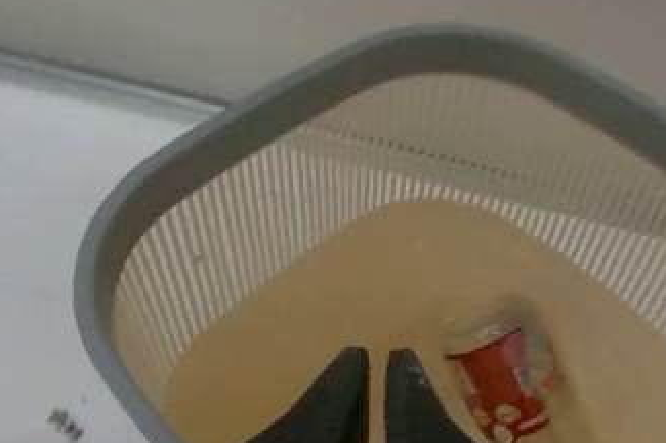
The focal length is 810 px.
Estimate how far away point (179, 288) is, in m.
0.346
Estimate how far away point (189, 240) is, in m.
0.339
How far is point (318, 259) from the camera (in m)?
0.422
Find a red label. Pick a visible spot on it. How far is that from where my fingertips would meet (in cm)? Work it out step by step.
Where the fingertips would meet: pixel (375, 366), depth ≈ 14.9 cm
Red label: pixel (496, 380), depth ≈ 42.9 cm
Forward = object depth - fingertip depth = 42.9 - 14.9 = 28.0 cm
Right of the fingertips ≈ 5.3 cm
Down from the fingertips ≈ 4.3 cm
Distance = sqrt(forward^2 + right^2 + down^2) = sqrt(28.0^2 + 5.3^2 + 4.3^2) = 28.8 cm
